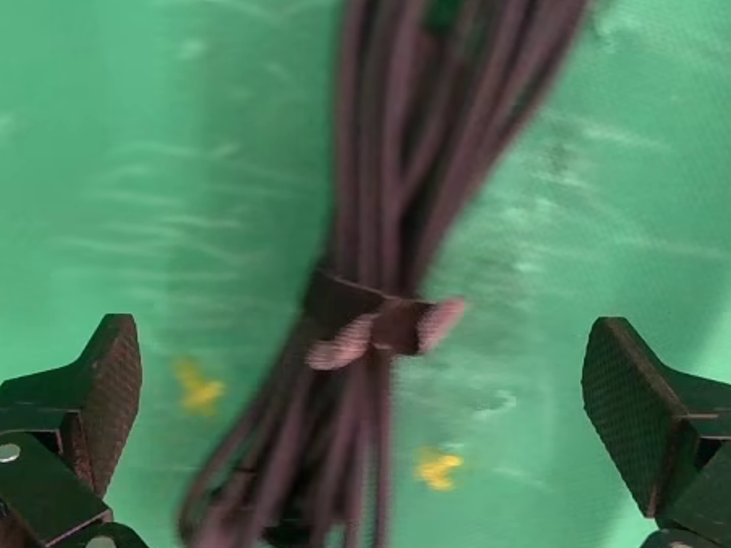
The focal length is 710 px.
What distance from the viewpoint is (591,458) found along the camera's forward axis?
0.19 metres

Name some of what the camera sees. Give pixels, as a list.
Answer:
- data cable (395,272)
- tie (372,322)

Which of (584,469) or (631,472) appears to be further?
(584,469)

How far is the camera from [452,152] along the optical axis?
5.97 inches

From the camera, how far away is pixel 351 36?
0.501 ft

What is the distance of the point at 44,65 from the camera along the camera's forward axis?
0.16 meters

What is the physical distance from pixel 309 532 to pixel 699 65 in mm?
143

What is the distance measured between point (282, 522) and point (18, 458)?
0.278ft

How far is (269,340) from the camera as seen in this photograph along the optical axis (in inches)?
7.00

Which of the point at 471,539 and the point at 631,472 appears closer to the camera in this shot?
the point at 631,472

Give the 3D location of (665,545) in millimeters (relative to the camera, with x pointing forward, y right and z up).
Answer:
(87, 36, -33)

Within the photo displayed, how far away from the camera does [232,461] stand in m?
0.17

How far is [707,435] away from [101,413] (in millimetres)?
103

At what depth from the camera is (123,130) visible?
0.16m

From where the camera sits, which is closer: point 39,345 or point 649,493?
point 649,493

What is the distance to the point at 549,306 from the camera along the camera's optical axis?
18.1 centimetres

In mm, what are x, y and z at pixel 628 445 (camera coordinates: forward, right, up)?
(139, 51, -34)

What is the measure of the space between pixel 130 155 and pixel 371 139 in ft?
0.19
